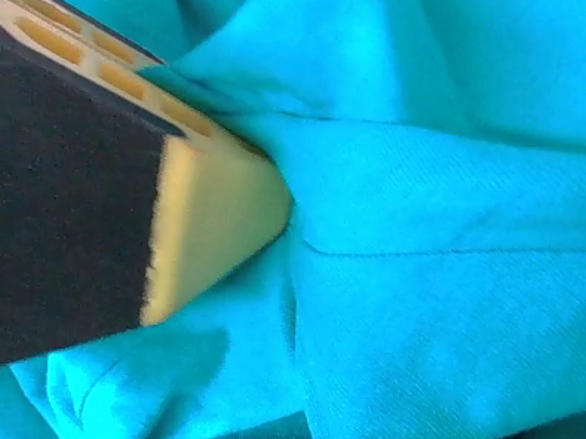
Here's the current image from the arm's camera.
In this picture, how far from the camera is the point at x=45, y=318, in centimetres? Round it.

Somewhere near 10 cm.

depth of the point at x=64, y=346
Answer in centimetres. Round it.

It's 10 cm away.

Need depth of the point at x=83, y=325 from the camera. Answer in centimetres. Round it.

That's 10 cm.

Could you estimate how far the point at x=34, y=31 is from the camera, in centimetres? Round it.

Its depth is about 9 cm.

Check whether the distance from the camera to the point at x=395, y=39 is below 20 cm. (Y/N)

Y

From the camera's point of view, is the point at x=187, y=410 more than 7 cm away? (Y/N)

Y

